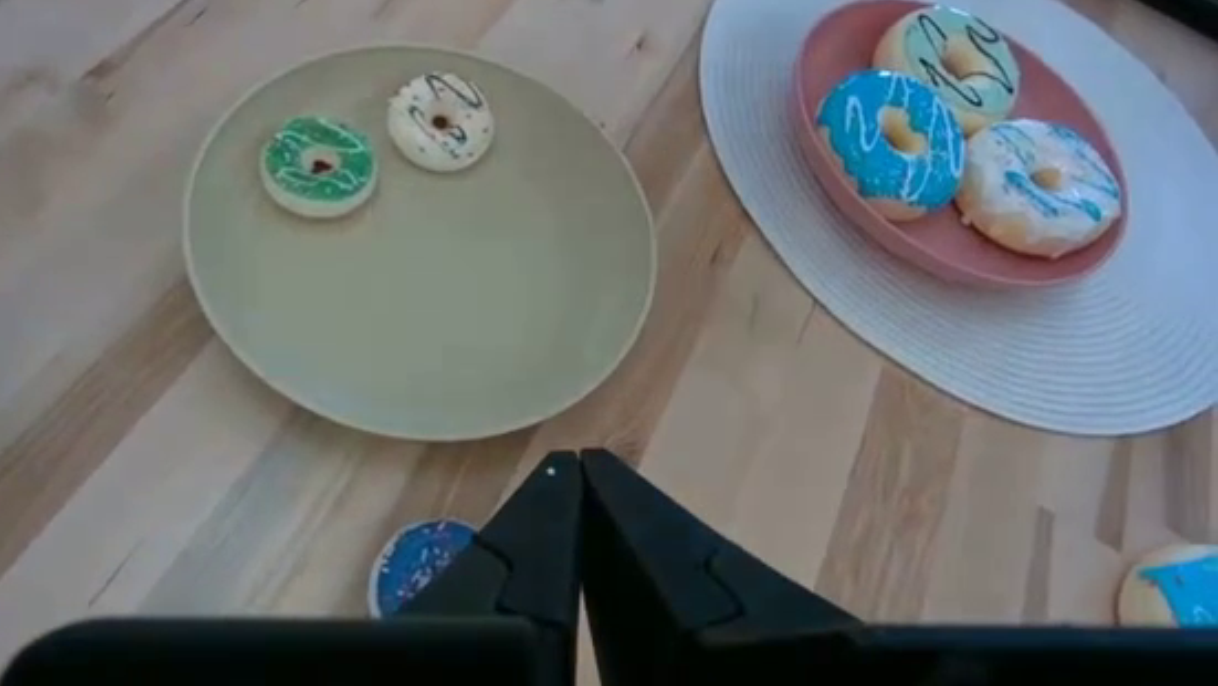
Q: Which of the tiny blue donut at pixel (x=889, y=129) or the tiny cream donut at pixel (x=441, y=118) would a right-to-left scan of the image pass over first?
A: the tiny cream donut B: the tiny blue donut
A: B
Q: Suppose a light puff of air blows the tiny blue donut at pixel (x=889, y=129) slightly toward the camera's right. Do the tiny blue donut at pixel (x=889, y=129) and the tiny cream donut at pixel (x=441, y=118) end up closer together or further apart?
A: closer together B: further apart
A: B
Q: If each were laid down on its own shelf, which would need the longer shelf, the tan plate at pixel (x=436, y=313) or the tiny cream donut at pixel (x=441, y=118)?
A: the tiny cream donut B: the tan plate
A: B
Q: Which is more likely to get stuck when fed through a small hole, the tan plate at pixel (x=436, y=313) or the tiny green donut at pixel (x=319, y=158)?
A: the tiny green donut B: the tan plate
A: B
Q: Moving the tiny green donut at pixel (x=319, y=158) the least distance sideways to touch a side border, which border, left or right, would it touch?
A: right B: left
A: B
